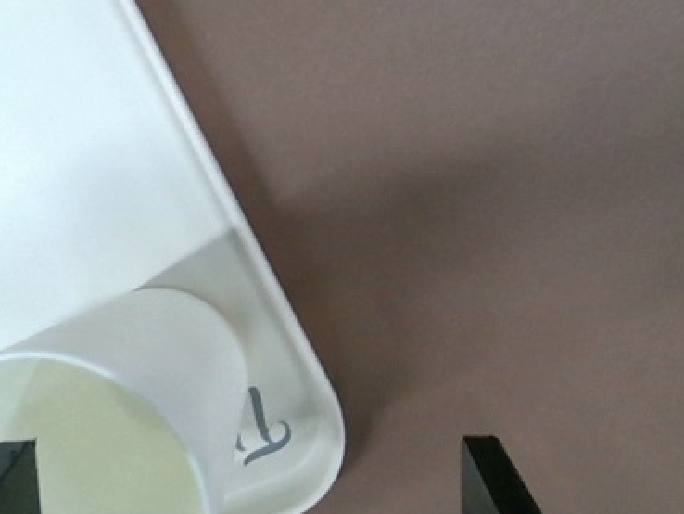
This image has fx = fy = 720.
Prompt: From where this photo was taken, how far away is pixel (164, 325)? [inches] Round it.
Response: 8 inches

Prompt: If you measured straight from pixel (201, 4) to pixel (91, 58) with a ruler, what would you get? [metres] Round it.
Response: 0.04 metres

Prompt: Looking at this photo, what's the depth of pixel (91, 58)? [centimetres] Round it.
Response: 22 centimetres

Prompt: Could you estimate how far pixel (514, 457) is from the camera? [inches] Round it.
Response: 10 inches

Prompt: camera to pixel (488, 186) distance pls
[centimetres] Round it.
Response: 23 centimetres

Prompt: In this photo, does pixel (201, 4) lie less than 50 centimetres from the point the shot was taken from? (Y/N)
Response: Y

